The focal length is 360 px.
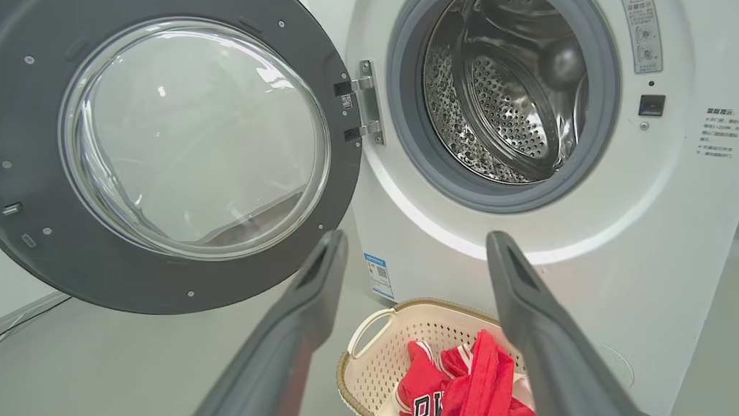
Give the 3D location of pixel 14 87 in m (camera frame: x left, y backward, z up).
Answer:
(0.330, -0.352, 0.112)

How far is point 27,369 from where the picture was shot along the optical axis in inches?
33.42

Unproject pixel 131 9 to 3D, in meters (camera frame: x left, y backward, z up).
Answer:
(0.244, -0.394, 0.204)

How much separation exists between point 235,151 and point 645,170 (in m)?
0.472

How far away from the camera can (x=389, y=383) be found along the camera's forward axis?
0.561 meters

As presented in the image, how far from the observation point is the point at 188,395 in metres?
0.686

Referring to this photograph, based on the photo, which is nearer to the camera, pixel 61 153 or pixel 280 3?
pixel 61 153

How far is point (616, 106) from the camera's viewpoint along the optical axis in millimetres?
355

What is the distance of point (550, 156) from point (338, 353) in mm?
634

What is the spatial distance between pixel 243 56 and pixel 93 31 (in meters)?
0.143

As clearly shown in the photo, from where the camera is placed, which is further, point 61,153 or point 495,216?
point 495,216

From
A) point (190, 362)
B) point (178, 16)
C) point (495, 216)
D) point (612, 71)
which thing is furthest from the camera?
point (190, 362)

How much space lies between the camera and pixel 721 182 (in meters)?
0.303

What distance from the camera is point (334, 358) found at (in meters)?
0.699

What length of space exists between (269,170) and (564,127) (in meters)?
0.650

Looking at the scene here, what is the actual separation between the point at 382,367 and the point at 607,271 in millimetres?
364

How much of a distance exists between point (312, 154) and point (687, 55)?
16.93 inches

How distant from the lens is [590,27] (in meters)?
0.348

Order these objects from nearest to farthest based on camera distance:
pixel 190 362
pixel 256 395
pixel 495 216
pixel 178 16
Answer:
pixel 256 395
pixel 178 16
pixel 495 216
pixel 190 362

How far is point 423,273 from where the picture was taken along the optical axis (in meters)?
0.654

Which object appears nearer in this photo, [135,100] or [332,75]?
[135,100]

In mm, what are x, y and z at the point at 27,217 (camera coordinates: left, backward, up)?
(344, -373, -9)

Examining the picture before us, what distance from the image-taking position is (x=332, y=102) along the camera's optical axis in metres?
0.550
